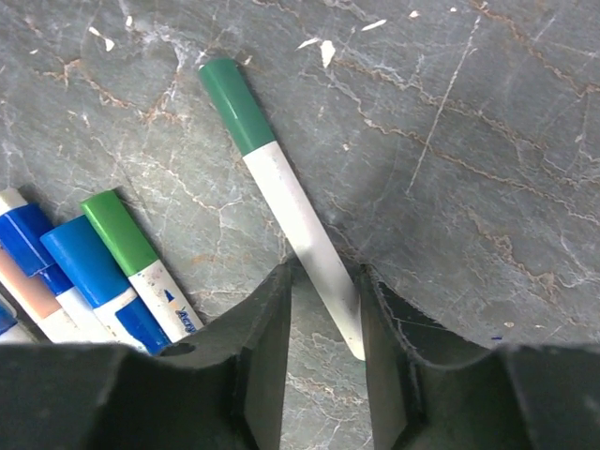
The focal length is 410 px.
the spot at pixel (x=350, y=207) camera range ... 15 centimeters
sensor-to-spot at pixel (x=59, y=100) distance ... 14 centimeters
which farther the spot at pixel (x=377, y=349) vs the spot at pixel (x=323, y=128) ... the spot at pixel (x=323, y=128)
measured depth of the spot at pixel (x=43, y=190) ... 15 centimeters
